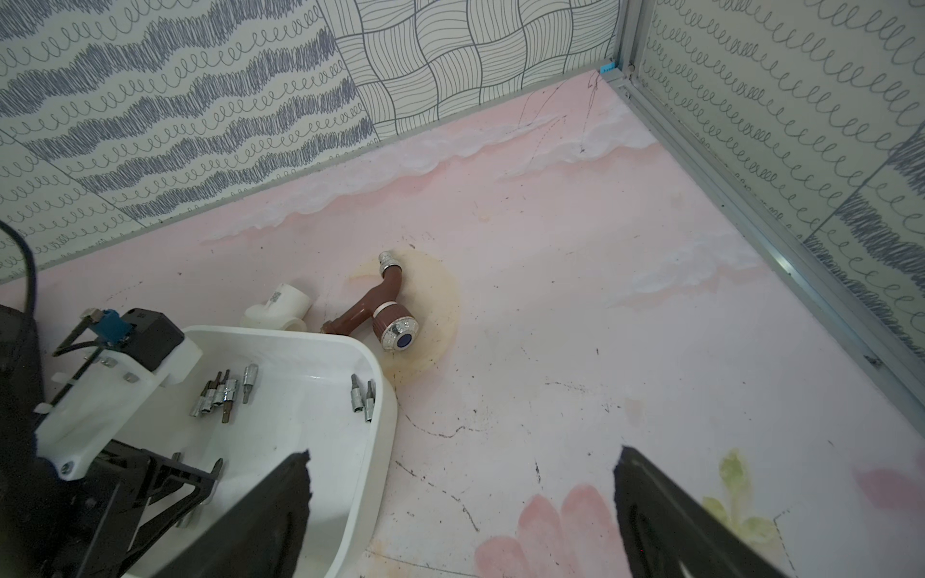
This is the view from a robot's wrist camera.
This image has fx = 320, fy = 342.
[INFO] the brown tap located at (396, 326) along-axis offset from the fingertips: 18 cm
[INFO] required lateral move for the brown tap located at (396, 326): Left
